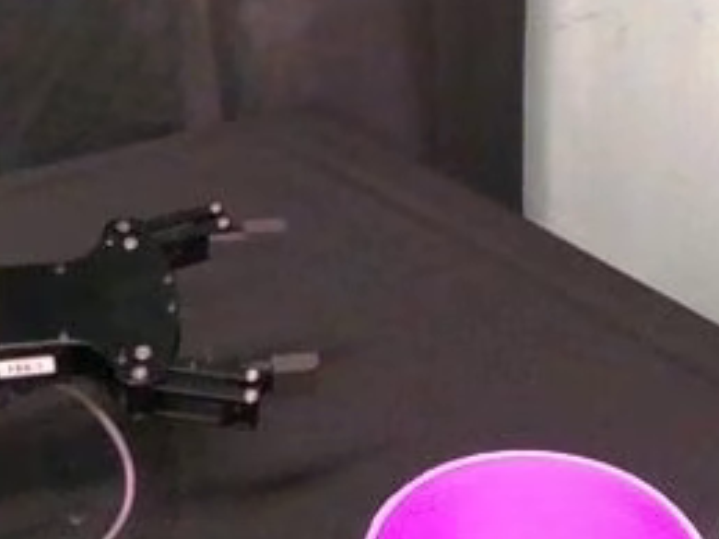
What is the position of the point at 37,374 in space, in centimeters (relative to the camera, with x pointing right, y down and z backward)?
(-12.4, 4.1, -43.4)

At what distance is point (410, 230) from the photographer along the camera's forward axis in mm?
737

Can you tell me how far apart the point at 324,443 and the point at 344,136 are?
1.315 feet

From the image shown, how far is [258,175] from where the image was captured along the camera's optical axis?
0.829m

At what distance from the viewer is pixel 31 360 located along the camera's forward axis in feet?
1.407

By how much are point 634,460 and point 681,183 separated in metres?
0.543

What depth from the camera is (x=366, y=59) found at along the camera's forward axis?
0.950 meters

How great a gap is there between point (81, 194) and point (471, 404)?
0.385 metres

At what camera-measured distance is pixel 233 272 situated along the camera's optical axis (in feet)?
2.292

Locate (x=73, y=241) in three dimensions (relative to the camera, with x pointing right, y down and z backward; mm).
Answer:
(-191, -19, -750)

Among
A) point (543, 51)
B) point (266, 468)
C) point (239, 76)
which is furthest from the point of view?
point (543, 51)

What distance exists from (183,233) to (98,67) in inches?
17.13

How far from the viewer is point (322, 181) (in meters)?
0.814

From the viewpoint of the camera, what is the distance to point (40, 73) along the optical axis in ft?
2.772

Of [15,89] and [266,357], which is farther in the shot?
[15,89]

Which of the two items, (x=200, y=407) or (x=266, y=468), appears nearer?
(x=200, y=407)

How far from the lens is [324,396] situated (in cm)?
57.4

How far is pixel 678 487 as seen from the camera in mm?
492

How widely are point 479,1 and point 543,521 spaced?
867 millimetres

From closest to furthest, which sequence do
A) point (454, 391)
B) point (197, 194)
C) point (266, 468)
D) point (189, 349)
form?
point (266, 468) < point (454, 391) < point (189, 349) < point (197, 194)

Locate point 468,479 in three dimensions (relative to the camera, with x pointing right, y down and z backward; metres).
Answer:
(0.016, 0.031, -0.160)

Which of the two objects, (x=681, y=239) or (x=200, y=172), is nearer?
(x=200, y=172)
